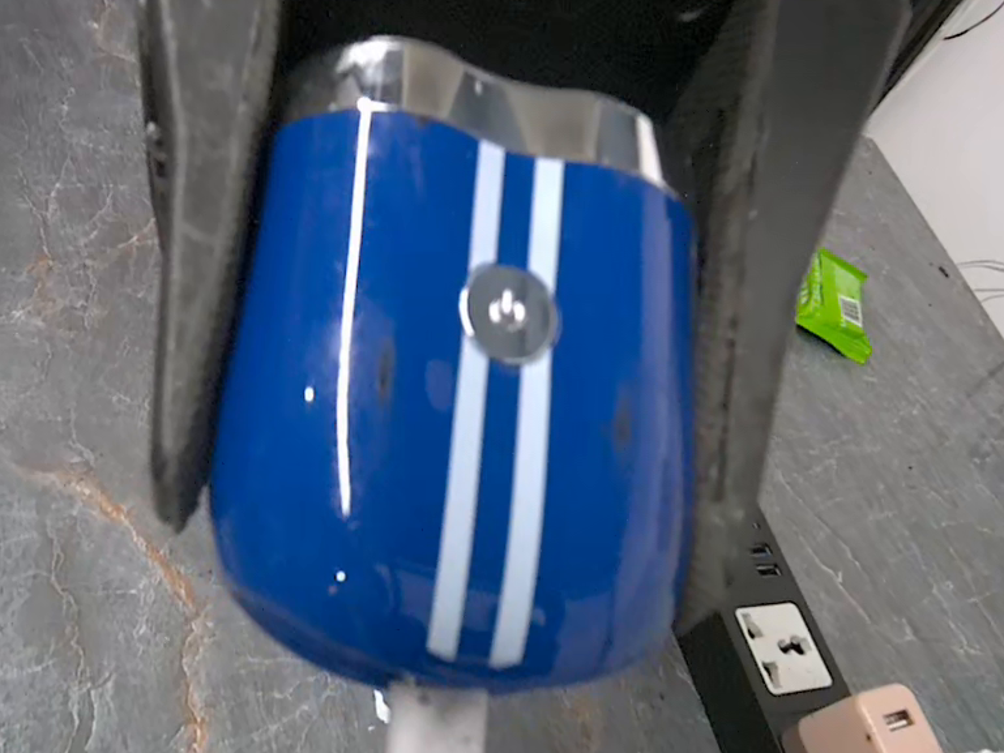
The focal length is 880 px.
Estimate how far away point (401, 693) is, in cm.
9.6
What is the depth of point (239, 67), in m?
0.096
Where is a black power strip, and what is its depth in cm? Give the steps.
Pixel: (755, 698)
Endpoints: (717, 741), (846, 684)
Size in pixels = sqrt((846 - 717)**2 + (741 - 684)**2) = 141 px
Real size ~ 5.7 cm
Distance = focal length * real size / size in pixels = 880 * 5.7 / 141 = 35.6 cm
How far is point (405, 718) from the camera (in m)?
0.095
